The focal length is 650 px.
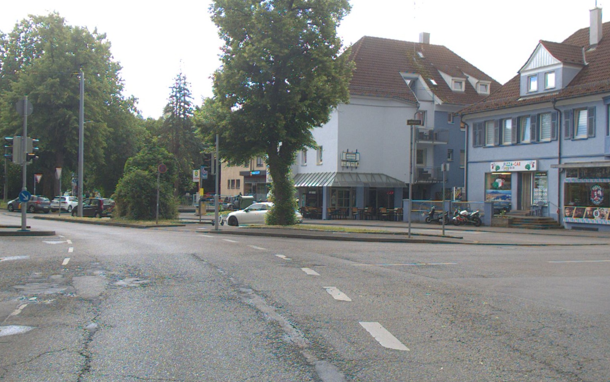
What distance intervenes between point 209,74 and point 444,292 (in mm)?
18167

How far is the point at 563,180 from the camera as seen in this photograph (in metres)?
38.5

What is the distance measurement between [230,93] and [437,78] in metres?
30.8

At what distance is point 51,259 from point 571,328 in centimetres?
1180

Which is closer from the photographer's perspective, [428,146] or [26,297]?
[26,297]

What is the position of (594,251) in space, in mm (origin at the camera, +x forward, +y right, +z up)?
(21324, 9301, -1854)

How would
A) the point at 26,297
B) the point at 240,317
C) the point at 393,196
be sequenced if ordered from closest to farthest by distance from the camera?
the point at 240,317 → the point at 26,297 → the point at 393,196

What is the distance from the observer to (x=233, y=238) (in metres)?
23.4

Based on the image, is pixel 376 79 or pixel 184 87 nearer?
pixel 376 79

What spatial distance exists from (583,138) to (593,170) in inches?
74.4

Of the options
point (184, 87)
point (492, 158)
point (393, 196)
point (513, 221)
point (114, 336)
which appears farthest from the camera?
point (184, 87)

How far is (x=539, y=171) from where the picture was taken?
133ft

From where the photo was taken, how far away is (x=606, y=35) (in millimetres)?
41067

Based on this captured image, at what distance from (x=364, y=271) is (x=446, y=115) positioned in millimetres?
40513

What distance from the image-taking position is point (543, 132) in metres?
40.3

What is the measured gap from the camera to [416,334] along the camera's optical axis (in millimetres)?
7372

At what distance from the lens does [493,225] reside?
3956 centimetres

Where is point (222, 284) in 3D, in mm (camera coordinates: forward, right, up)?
(11074, -1413, -1516)

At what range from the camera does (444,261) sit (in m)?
16.4

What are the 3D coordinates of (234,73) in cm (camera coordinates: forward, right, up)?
(2735, -297, 470)

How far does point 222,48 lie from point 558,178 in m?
21.6

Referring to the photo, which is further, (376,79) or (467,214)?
(376,79)

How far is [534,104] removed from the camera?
40.0 m
